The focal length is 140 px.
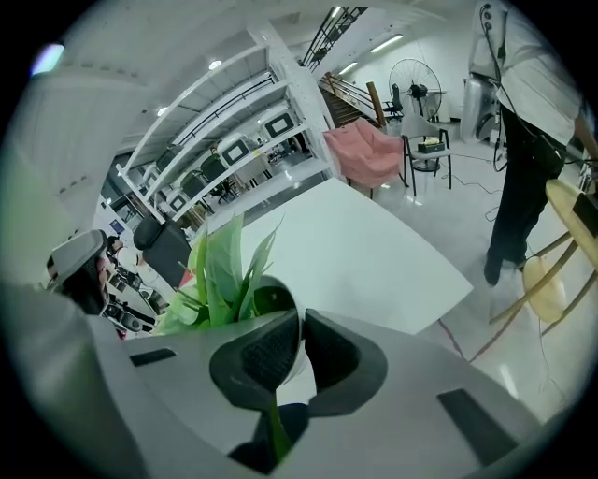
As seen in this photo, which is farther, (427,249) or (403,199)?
(403,199)

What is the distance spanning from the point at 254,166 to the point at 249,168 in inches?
4.58

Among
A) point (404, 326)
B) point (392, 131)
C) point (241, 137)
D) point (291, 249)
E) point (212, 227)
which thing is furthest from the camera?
point (392, 131)

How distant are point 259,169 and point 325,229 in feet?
9.803

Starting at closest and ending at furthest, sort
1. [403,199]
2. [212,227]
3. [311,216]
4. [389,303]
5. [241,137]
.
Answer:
[389,303] → [311,216] → [241,137] → [403,199] → [212,227]

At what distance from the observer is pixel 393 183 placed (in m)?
1.588

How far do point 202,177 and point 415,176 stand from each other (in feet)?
8.733

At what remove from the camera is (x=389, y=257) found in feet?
0.818

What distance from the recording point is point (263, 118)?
99.6 centimetres

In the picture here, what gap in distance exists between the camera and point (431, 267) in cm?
19.5

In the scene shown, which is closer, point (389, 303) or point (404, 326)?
point (404, 326)

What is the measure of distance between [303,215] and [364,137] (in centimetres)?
173.2

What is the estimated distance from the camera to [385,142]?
1241mm

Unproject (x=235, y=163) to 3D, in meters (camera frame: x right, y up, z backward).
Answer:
(-0.619, 0.738, -1.154)

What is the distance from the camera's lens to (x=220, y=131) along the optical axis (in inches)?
46.00

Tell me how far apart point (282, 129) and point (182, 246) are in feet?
4.106

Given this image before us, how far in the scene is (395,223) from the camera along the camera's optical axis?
29.1cm

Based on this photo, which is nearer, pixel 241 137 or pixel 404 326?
pixel 404 326

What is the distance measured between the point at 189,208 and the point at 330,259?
170.3cm

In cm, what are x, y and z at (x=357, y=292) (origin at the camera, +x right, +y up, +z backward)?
(10.0, -9.1, -23.8)

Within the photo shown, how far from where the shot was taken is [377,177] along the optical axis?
49.27 inches

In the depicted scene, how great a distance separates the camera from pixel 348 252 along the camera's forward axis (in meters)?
0.305

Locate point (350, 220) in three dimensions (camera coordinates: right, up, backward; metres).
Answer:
(0.132, 0.058, -0.367)
